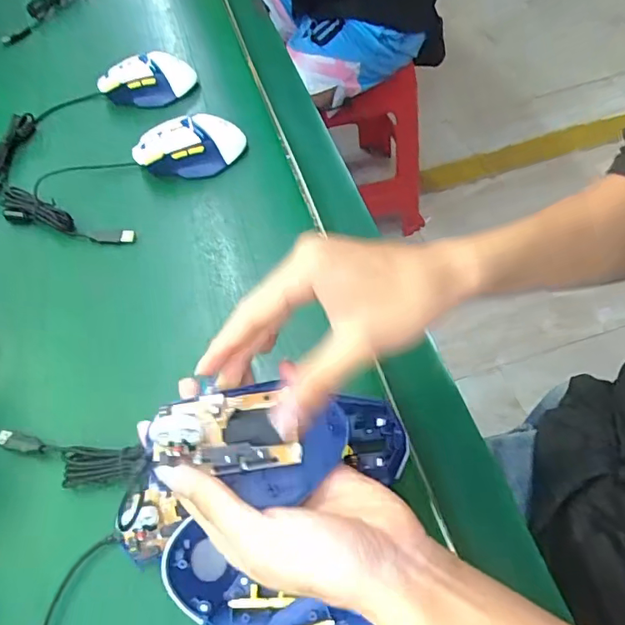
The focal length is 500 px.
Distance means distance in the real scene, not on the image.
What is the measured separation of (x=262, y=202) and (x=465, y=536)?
1.225 feet

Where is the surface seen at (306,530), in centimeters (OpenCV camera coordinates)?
(-0.3, 10.1, 23.4)

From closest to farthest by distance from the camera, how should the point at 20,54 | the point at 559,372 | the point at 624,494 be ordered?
the point at 624,494
the point at 20,54
the point at 559,372

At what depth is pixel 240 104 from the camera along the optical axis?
0.614 metres

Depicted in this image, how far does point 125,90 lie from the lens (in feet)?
2.040

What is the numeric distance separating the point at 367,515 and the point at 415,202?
4.109 ft

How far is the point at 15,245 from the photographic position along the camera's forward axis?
1.706 ft

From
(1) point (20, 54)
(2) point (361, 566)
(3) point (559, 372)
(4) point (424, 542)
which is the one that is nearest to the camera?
(2) point (361, 566)

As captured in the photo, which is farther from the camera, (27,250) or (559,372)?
(559,372)

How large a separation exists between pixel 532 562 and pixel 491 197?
1224mm

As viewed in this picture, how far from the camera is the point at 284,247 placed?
50.8cm

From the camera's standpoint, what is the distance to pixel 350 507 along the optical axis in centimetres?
26.7

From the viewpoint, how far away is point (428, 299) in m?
0.269

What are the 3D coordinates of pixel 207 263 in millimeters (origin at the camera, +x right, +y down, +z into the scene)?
(-102, -47, 490)

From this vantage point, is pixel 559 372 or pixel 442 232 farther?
pixel 442 232

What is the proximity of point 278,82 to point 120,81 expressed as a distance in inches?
7.66

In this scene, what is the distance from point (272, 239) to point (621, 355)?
1.010m

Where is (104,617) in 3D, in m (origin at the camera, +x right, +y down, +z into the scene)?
(-0.139, 0.204, 0.337)

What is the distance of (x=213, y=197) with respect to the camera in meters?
0.534

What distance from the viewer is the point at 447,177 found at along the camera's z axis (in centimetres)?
150.0

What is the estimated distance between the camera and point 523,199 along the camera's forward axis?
1412 mm

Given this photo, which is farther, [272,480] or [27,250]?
[27,250]

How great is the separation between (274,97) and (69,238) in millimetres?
295
